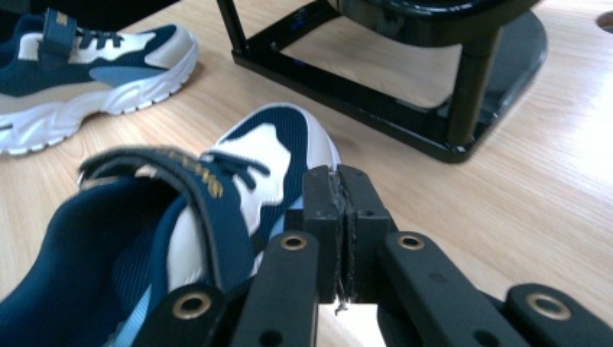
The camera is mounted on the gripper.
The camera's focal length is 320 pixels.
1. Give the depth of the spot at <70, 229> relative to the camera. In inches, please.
4.7 in
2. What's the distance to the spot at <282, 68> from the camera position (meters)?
0.303 m
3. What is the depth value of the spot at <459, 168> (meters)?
0.208 m
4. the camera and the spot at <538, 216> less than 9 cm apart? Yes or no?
no
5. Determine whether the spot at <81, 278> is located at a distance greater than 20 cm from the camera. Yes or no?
no
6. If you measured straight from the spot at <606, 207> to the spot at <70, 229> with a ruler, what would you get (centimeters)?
26.3 cm
